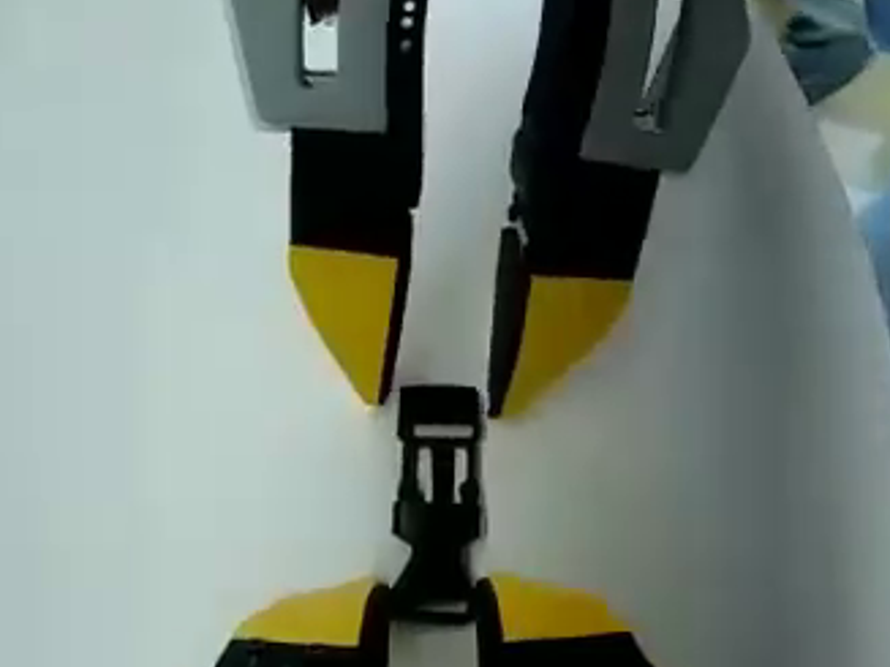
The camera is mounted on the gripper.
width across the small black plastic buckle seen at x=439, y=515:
20 millimetres
